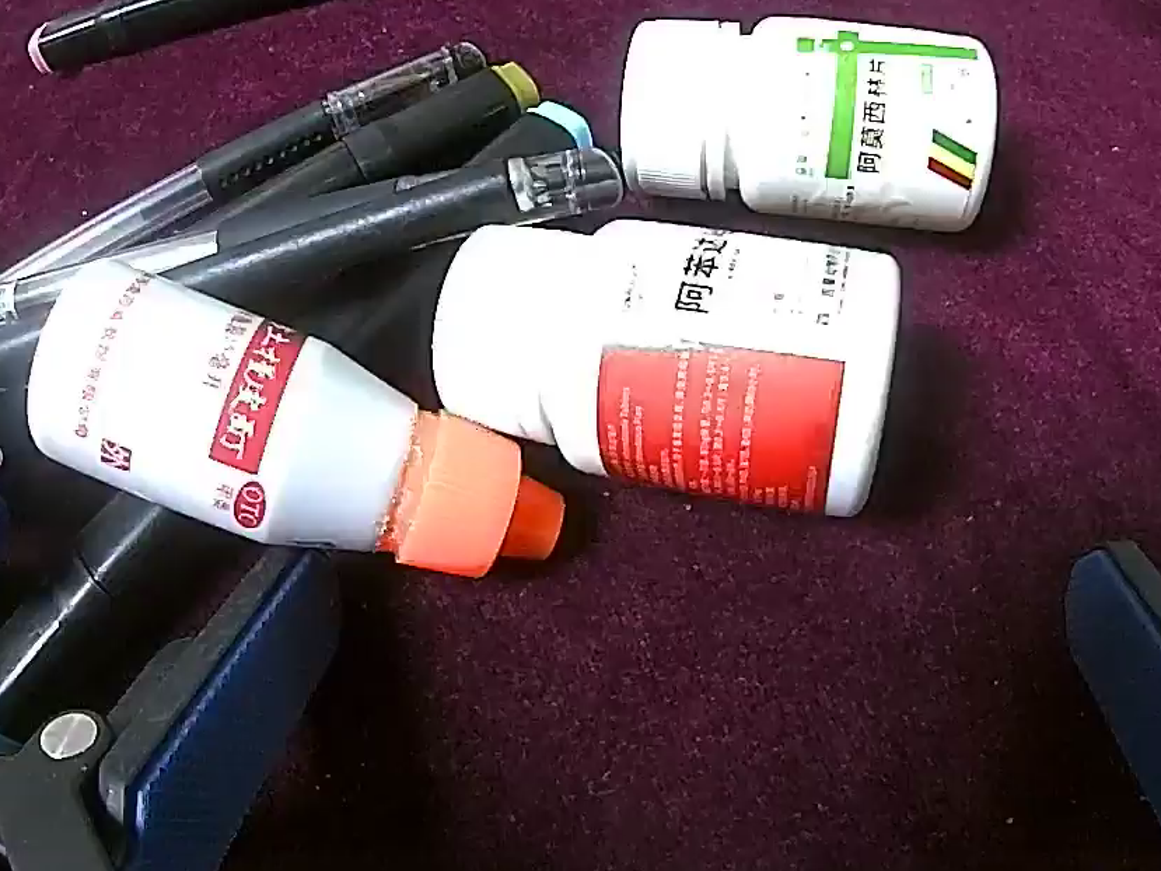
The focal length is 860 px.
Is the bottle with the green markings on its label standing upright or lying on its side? It is lying on its side.
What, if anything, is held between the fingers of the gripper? Nothing is held between the gripper's fingers, which are open.
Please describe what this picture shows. Three white bottles with Chinese labels, one of which has an orange cap, lie beside and on top of a collection of pens and markers on a dark purple surface, with two blue-padded gripper fingers visible at the lower edges.
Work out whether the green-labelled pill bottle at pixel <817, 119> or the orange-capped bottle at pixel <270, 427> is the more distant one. The green-labelled pill bottle.
